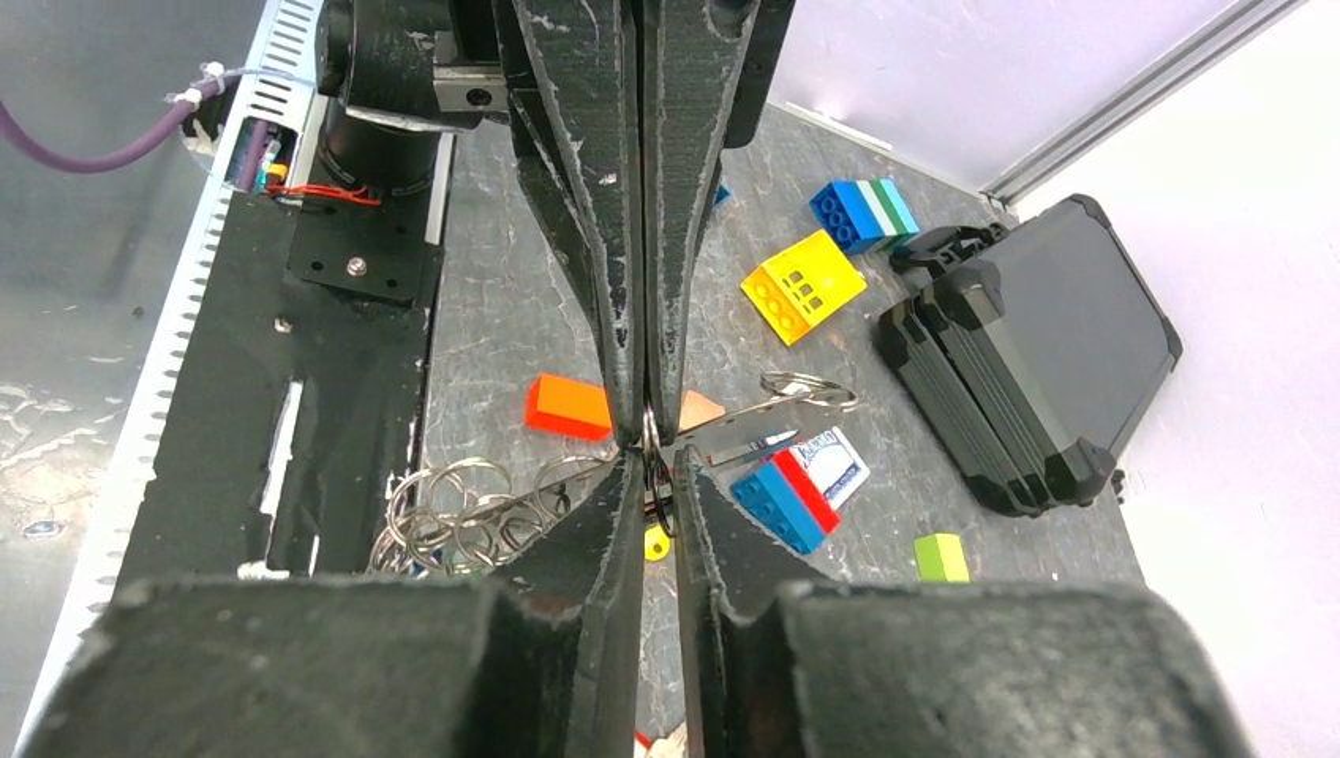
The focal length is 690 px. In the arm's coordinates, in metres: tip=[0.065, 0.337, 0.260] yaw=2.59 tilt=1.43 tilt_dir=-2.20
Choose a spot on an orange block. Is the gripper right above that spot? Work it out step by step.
Orange block: pixel (564, 401)
Where the gripper would land: (421, 632)
Gap right in the image ≈ 0.055 m
Gap up in the image ≈ 0.132 m
Image right, in the arm's axes = (cos(yaw), sin(yaw)) = (cos(2.59), sin(2.59)) = (-0.852, 0.524)
Image up, in the arm's axes = (-sin(yaw), cos(yaw)) = (-0.524, -0.852)
Move = gap right × image right + gap up × image up = 0.055 × (-0.852, 0.524) + 0.132 × (-0.524, -0.852) = (-0.116, -0.084) m
Target = tip + move = (0.065, 0.337) + (-0.116, -0.084) = (-0.051, 0.253) m
Distance to move = √((-0.116)² + (-0.084)²) = 0.143 m
Lined up (within 0.02 m)? 0.143 ≥ 0.02, so no
